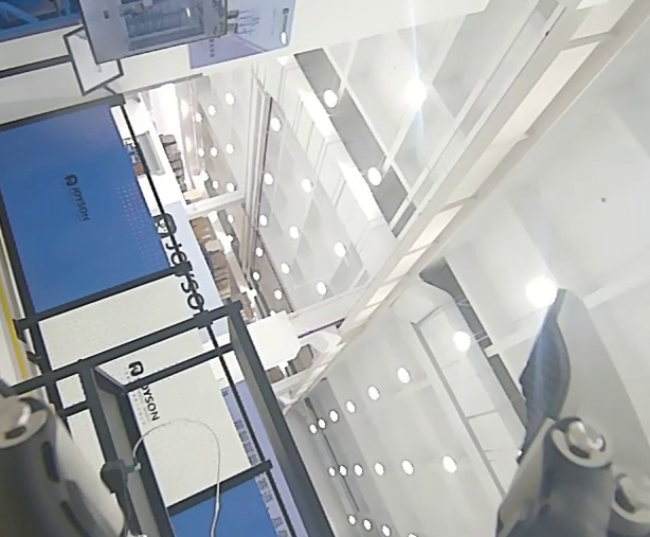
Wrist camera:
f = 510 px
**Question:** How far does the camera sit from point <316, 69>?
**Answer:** ~5.715 m.

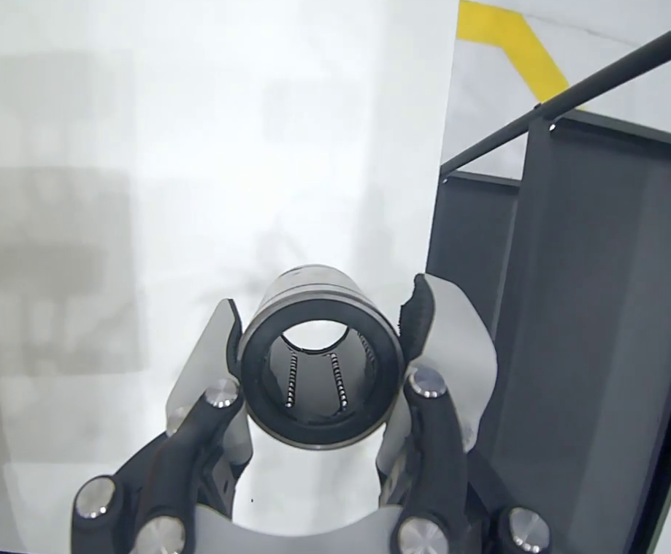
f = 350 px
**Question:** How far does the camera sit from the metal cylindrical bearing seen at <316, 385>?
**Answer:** ~0.126 m.

